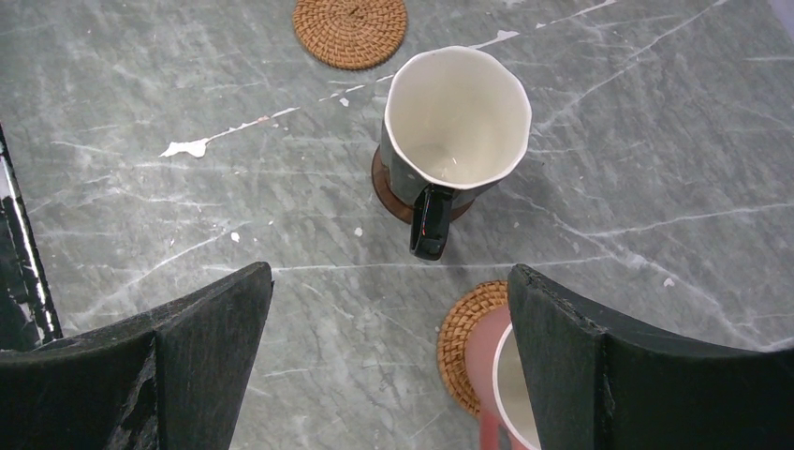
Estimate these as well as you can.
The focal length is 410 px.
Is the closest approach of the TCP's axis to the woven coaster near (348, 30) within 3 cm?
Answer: No
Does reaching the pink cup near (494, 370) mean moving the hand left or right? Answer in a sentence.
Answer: In this image, the pink cup near (494, 370) sits on the gripper's right.
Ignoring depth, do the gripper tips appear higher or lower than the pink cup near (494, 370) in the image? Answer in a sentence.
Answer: The gripper tips are higher in the image.
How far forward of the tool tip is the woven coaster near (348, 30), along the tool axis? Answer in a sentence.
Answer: Only counting the approach direction, the woven coaster near (348, 30) is forward of the fingertip plane by 27.4 cm.
